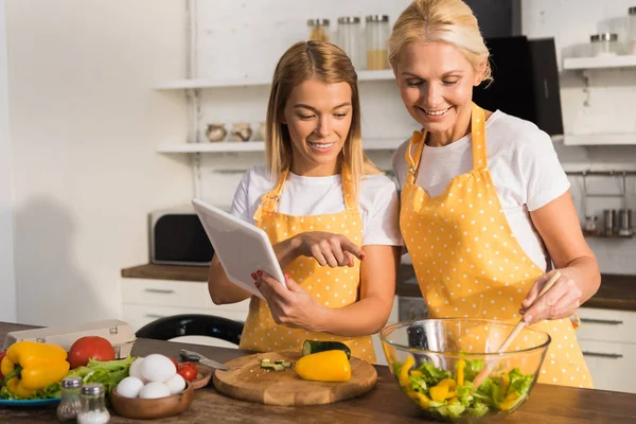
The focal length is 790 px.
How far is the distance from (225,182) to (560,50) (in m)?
1.87

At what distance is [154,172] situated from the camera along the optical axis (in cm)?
409

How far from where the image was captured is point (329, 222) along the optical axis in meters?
1.91

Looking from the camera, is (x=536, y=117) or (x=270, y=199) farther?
(x=536, y=117)

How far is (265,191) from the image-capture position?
201 centimetres

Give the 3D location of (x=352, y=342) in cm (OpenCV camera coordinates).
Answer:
(8, 31, 187)

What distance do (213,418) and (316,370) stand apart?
0.22 m

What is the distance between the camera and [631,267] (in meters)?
3.53

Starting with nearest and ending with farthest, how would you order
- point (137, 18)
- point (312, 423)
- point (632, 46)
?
point (312, 423)
point (632, 46)
point (137, 18)

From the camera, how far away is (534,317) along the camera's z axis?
1.38 meters

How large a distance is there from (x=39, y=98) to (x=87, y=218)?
23.4 inches

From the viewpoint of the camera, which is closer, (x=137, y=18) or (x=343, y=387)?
(x=343, y=387)

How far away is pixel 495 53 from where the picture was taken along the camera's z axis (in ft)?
10.7

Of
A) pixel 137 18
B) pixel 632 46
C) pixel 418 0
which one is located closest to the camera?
pixel 418 0

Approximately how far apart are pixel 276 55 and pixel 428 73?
2.56 m

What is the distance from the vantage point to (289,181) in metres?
2.00

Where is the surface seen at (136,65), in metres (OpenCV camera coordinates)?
(-0.90, -0.72, 3.89)

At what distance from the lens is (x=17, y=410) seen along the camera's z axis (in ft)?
4.74

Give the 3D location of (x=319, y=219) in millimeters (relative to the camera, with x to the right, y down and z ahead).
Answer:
(4, 19, 1916)

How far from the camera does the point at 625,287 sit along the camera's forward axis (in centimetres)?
319

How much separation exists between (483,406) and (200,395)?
0.55 meters

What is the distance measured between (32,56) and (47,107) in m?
0.22

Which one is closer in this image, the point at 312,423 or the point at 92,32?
the point at 312,423
